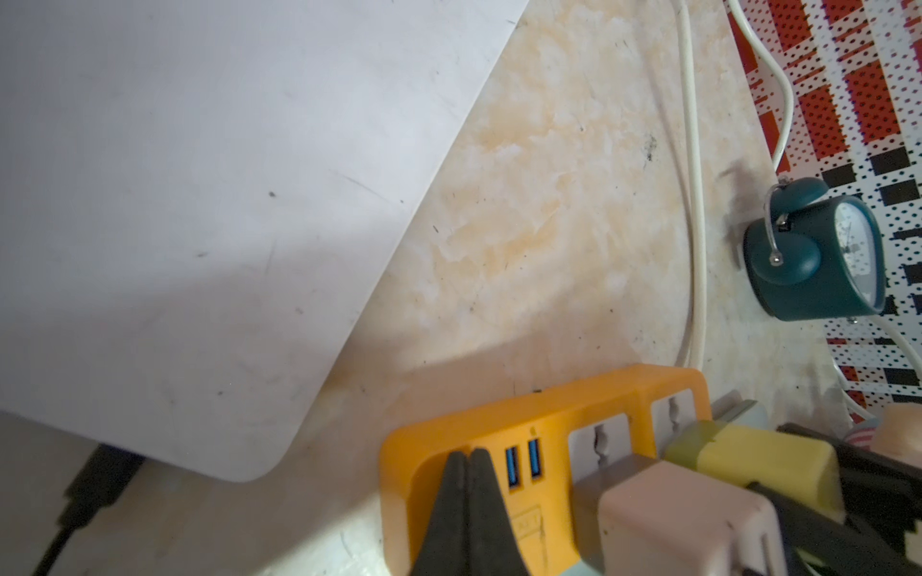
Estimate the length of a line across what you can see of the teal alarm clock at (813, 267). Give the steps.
Physical size ≈ 9.8 cm
Edge pixels: (808, 178), (817, 318)
Apparent size = sqrt((817 - 808)^2 + (318 - 178)^2) = 140 px
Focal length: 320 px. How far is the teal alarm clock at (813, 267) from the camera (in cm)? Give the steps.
Distance from the camera = focal length * physical size / apparent size = 320 * 9.8 / 140 = 22.4 cm
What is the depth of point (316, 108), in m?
0.105
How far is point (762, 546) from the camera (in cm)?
8.9
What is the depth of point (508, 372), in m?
0.145
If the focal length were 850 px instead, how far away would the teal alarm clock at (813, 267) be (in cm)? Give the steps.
Distance from the camera = focal length * physical size / apparent size = 850 * 9.8 / 140 = 59.5 cm
